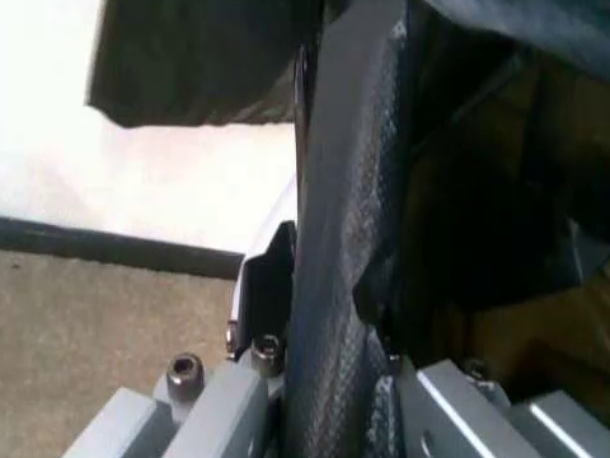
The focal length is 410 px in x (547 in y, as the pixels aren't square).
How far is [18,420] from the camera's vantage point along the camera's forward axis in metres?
0.43

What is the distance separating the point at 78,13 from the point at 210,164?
0.18m

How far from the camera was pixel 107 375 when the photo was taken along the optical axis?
1.627ft

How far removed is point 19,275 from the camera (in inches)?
19.03

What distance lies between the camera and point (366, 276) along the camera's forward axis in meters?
0.09

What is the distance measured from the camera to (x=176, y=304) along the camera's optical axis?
58.1 centimetres

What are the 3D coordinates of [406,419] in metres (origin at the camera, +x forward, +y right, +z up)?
(0.088, 0.021, -0.030)

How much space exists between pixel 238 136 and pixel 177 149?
0.216 feet

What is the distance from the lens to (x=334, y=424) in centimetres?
8.5

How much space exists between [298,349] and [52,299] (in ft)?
1.70

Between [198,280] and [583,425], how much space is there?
576mm

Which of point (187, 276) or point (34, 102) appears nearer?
point (34, 102)

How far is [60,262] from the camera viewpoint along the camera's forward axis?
0.52 meters

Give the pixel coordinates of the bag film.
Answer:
(496, 132)

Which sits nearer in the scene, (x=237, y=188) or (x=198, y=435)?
(x=198, y=435)

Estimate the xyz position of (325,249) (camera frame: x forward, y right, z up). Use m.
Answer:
(0.092, 0.004, -0.004)

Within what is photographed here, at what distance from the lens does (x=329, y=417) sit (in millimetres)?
85
